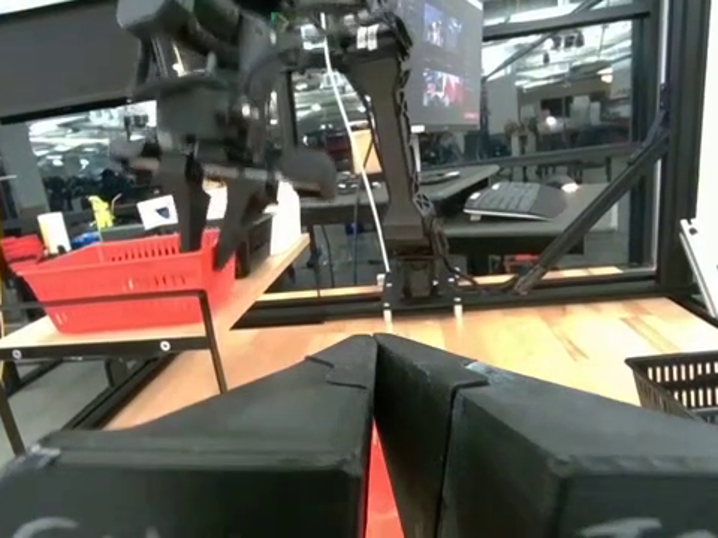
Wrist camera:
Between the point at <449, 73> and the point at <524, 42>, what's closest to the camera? the point at <449, 73>
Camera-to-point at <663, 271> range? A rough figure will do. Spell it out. seventy-four centimetres
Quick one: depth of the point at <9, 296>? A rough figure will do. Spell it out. two hundred eleven centimetres
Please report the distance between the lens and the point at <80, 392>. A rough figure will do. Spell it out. two hundred sixty-five centimetres
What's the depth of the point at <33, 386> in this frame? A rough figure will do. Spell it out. two hundred eighty centimetres
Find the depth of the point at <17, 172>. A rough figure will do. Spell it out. two hundred eighty-five centimetres
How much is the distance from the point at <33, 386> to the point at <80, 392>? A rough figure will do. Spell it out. forty-one centimetres
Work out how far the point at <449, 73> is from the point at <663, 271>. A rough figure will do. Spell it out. sixty-six centimetres
